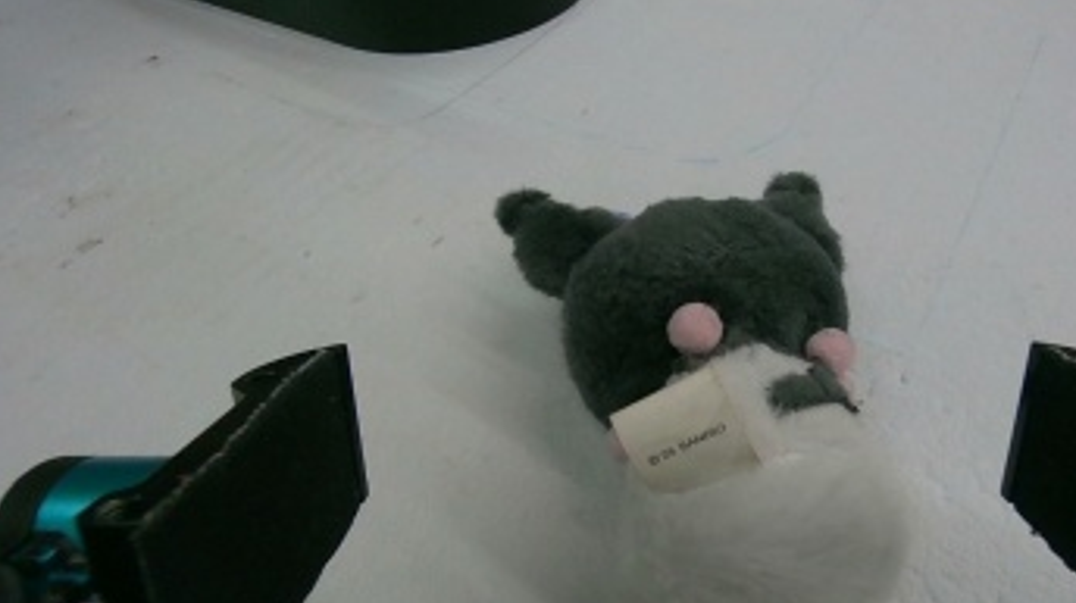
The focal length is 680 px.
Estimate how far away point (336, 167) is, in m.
0.259
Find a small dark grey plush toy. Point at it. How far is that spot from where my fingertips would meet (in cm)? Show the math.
Where the fingertips would meet: pixel (662, 382), depth ≈ 11.2 cm
Small dark grey plush toy: pixel (695, 279), depth ≈ 13.2 cm
Ahead = object depth − fingertip depth = 13.2 − 11.2 = 2.0 cm
Right of the fingertips ≈ 0.8 cm
Down from the fingertips ≈ -1.9 cm
Total distance = √(ahead² + right² + down²) = √(2.0² + 0.8² + (-1.9)²) = 2.9 cm
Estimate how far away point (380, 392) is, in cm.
18.7
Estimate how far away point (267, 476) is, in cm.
7.0
